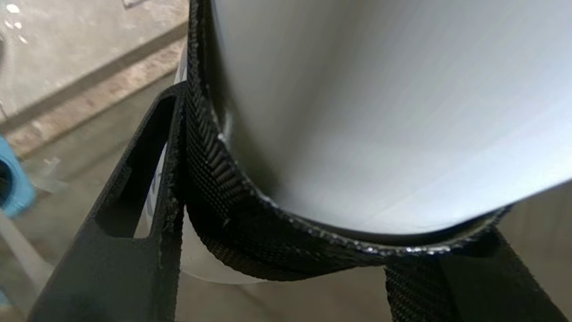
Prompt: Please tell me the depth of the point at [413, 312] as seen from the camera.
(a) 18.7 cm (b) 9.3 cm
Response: b

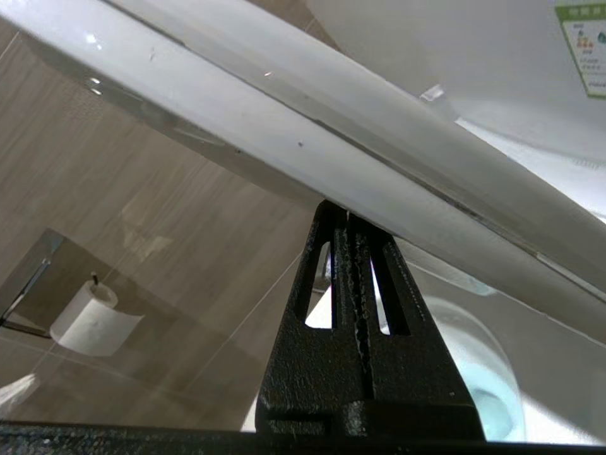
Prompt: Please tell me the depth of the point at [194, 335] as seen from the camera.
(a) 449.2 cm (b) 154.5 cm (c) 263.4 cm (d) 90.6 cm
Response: d

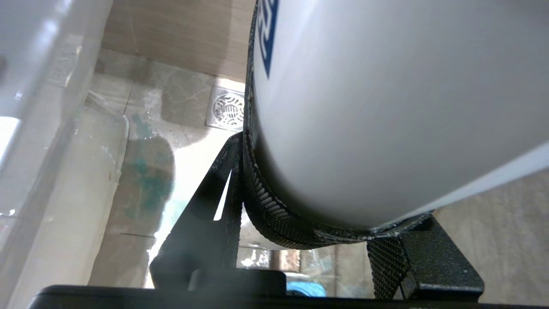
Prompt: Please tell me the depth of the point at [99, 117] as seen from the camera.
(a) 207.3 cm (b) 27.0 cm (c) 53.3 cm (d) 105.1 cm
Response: c

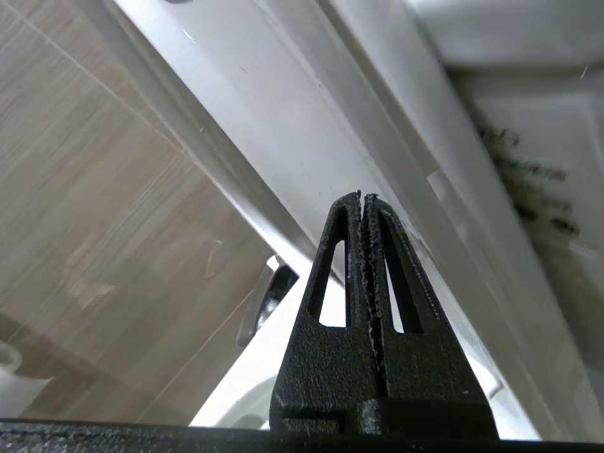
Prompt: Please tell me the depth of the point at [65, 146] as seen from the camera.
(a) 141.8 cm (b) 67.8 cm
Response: b

